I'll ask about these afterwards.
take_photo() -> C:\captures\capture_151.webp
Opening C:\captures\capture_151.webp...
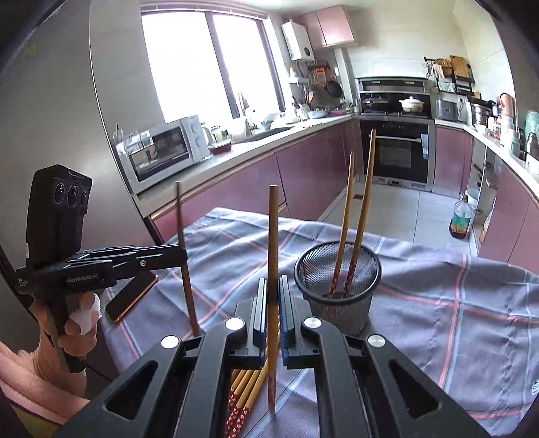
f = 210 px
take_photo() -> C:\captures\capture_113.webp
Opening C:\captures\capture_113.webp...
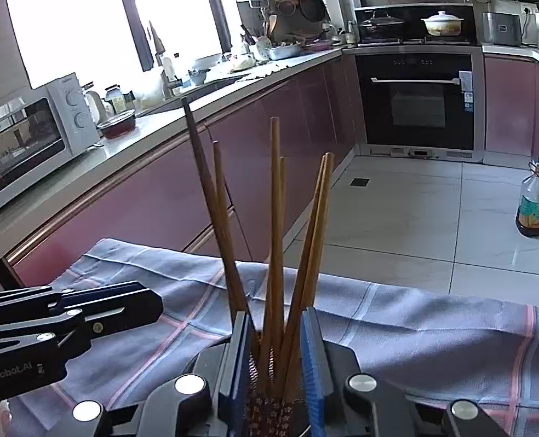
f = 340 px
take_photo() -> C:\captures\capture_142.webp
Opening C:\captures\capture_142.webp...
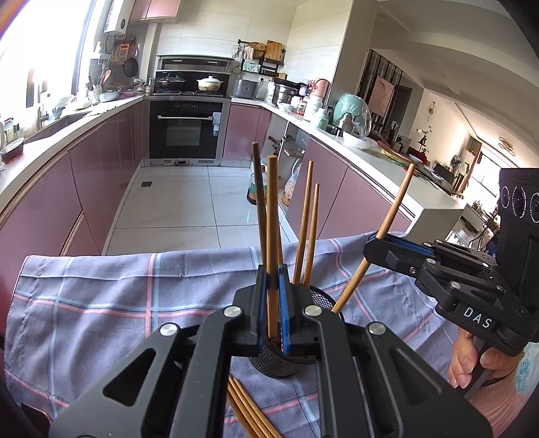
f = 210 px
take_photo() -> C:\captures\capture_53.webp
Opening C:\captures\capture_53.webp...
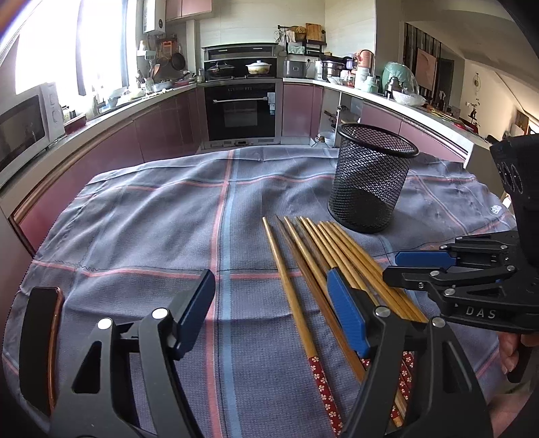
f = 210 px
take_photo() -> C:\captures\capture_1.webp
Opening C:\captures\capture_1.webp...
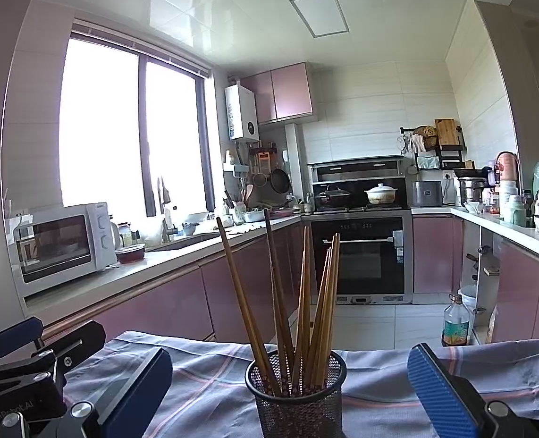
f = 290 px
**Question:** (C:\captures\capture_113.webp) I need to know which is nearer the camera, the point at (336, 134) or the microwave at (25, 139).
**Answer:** The microwave at (25, 139)

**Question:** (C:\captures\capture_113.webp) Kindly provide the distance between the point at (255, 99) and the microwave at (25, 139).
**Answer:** Roughly 879 mm

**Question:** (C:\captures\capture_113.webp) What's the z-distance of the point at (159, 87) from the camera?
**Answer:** Roughly 1459 mm

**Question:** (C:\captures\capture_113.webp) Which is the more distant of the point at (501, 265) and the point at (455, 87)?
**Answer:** The point at (455, 87)

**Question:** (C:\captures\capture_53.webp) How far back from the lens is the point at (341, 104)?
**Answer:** Roughly 1465 mm

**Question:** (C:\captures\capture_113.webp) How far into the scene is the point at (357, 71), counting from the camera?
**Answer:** Roughly 2061 mm

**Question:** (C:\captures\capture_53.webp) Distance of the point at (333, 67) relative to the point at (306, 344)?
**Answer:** Roughly 2192 mm

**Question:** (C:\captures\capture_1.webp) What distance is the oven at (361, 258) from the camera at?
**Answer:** Roughly 2327 mm

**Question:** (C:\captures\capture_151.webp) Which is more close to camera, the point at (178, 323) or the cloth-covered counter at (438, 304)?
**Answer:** The cloth-covered counter at (438, 304)

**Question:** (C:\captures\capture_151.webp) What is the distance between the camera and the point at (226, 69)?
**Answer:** Roughly 1410 mm

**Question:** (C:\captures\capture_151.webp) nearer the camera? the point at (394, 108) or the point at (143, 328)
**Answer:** The point at (143, 328)

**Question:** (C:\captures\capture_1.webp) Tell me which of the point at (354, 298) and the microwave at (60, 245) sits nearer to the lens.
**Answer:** The microwave at (60, 245)

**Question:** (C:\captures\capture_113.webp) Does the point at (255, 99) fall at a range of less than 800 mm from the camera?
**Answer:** No

